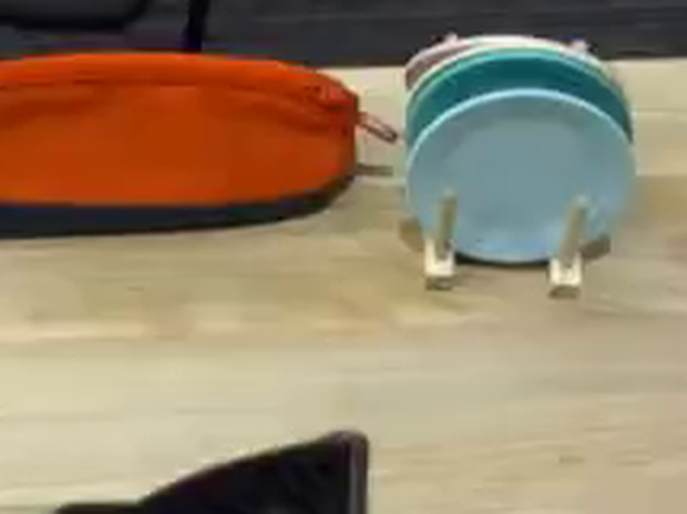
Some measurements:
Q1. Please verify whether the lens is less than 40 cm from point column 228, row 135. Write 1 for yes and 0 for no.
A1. 0

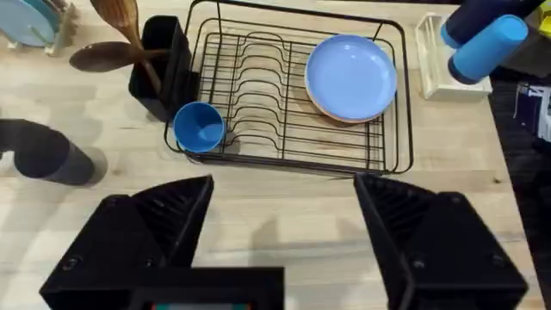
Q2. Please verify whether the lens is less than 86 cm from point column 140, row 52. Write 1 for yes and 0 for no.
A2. 1

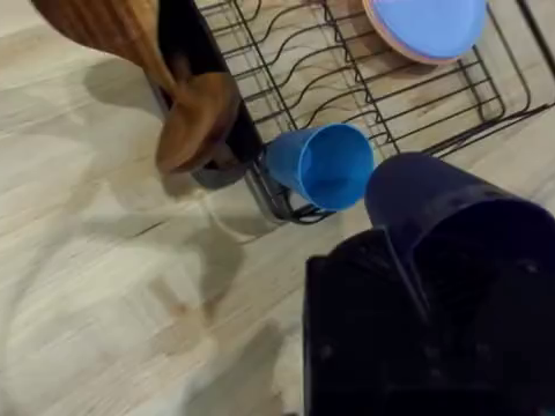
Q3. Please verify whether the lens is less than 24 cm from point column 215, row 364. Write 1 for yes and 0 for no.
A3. 0

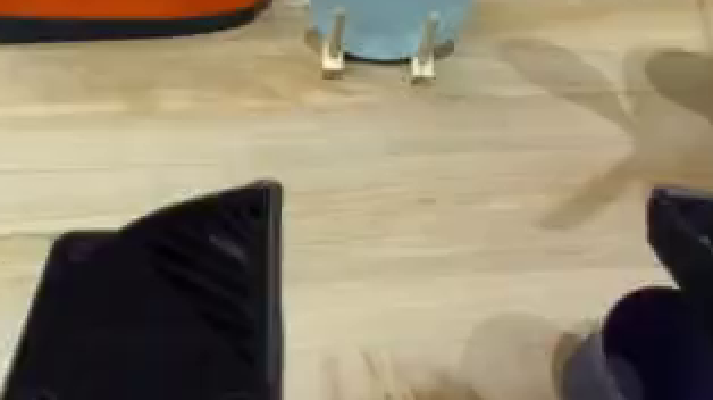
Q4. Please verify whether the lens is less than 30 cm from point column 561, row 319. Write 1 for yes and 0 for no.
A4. 0

